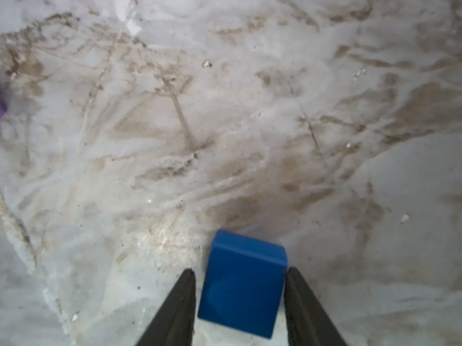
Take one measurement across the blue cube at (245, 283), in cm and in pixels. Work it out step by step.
Real size ≈ 2.8 cm
Opposite edges: (206, 274), (282, 293)
Apparent size = √((282 − 206)² + (293 − 274)²) = 78 px
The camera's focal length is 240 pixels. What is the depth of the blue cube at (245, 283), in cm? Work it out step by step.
Depth = focal length × real size / apparent size = 240 × 2.8 / 78 = 8.6 cm
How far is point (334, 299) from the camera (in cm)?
10.3
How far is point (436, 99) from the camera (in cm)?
9.7
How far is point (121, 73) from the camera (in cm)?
10.7
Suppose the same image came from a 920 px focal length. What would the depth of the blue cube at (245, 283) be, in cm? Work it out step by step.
Depth = focal length × real size / apparent size = 920 × 2.8 / 78 = 33.0 cm
